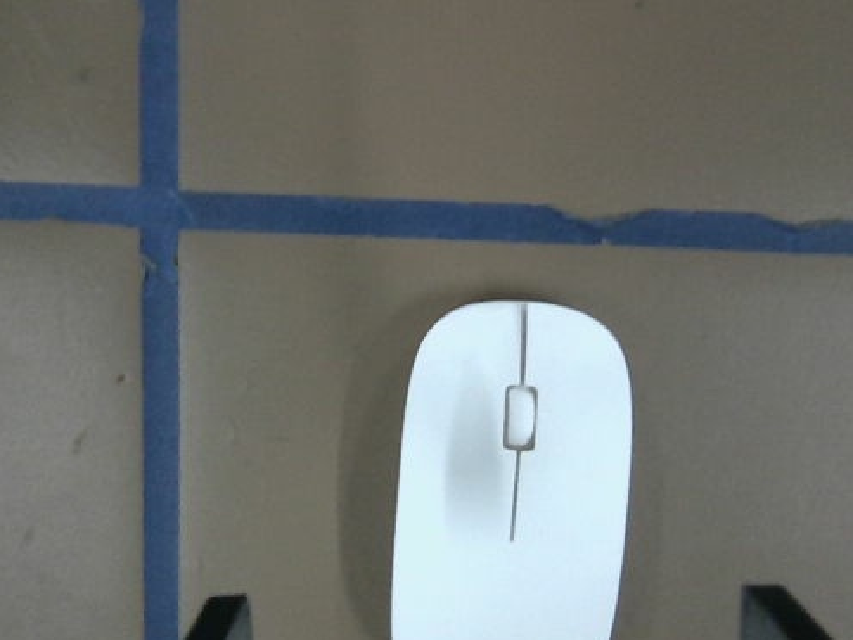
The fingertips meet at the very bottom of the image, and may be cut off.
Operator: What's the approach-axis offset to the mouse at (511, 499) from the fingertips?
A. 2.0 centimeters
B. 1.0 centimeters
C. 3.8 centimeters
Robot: C. 3.8 centimeters
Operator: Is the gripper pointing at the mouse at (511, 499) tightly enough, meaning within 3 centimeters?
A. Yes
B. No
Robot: A. Yes
